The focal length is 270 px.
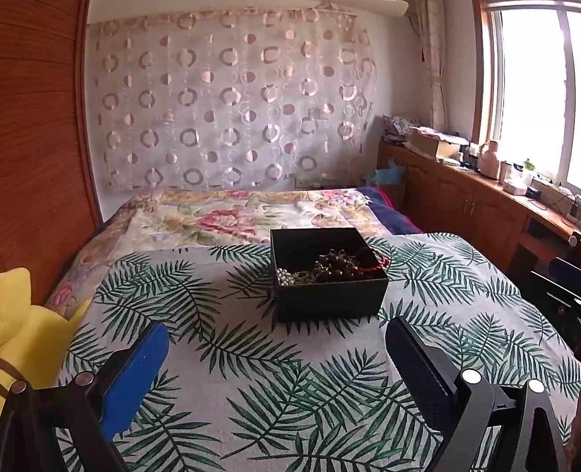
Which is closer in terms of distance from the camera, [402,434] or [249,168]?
[402,434]

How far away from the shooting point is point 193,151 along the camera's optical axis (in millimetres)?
1944

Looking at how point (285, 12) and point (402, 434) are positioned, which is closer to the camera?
point (402, 434)

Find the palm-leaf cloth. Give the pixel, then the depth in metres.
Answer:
(278,385), 0.228 metres

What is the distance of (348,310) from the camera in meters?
0.304

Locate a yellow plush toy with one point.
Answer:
(19,350)

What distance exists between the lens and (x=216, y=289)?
0.348 meters

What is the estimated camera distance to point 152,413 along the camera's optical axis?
0.601ft

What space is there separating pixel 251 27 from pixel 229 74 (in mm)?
424

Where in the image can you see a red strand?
[379,263]

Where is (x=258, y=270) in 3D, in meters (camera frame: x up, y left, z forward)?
(-0.050, 0.047, 0.395)

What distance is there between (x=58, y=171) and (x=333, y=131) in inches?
76.31

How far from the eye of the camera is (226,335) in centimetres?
28.0

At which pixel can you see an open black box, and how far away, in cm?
(329, 297), 29.0 cm

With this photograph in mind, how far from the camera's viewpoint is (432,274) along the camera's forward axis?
391mm

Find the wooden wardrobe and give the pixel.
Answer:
(28, 121)

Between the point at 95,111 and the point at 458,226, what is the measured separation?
8.987ft

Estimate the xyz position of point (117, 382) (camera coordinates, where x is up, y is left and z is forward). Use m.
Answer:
(-0.046, 0.054, 0.063)

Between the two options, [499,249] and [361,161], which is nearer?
[499,249]

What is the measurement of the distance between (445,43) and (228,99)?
6.176 feet

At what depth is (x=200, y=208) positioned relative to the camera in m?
1.302

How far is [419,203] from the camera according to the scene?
1802 millimetres
